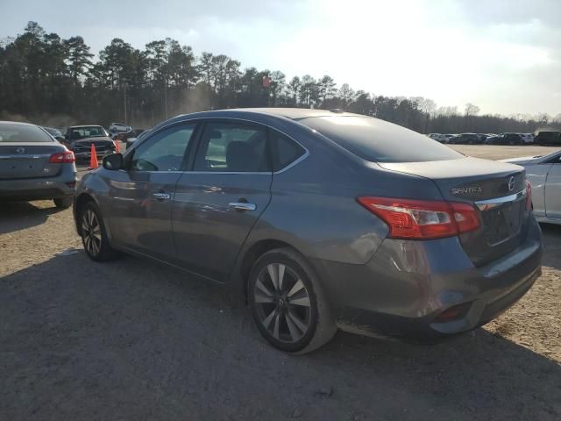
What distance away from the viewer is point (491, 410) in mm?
2479

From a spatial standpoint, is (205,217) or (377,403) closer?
(377,403)

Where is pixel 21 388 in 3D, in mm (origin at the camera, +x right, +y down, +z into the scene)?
(-1542, 1057, 2664)

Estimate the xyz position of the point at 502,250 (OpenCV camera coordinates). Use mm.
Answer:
(1367, 245, 2754)

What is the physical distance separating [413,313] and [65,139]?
19.0 m

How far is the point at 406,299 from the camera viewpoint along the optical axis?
8.08 ft

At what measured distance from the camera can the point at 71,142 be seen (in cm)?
1769

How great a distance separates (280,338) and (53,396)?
1.41 metres

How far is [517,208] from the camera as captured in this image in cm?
297

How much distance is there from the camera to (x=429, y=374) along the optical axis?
2.85m

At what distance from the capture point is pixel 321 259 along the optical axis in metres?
2.71

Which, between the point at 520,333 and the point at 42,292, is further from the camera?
the point at 42,292

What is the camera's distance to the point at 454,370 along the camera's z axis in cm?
289

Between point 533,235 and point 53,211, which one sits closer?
point 533,235

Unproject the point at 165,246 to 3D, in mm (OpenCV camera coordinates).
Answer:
(-1012, 312, 3928)

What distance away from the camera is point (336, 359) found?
3.03 m

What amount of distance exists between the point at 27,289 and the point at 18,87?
8607cm

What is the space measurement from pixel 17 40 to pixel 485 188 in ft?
284

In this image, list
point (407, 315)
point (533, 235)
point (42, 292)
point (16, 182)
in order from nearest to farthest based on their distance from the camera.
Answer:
point (407, 315) < point (533, 235) < point (42, 292) < point (16, 182)

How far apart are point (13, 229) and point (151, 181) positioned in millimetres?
3781

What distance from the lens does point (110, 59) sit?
255 feet

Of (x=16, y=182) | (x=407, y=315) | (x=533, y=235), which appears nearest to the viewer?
(x=407, y=315)

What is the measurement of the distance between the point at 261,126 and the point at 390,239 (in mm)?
1377
